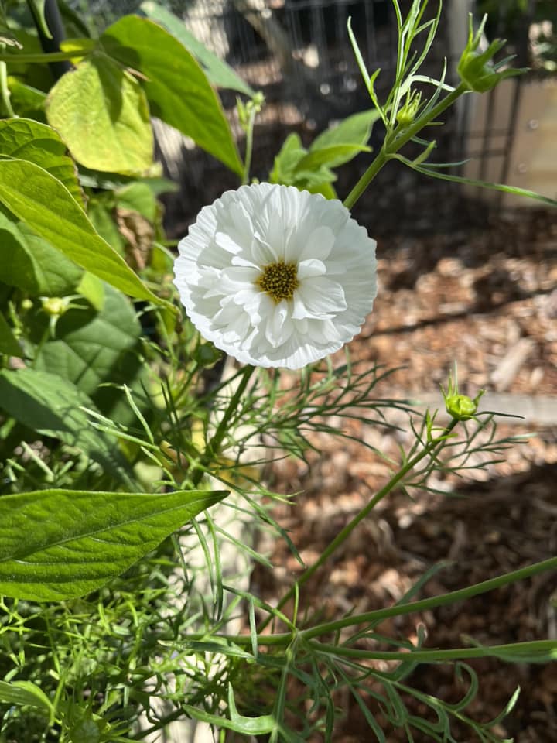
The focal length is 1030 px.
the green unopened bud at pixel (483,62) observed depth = 30.2 cm
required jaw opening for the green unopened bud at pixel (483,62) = 1.7 cm
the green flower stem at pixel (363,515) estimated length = 10.5 cm
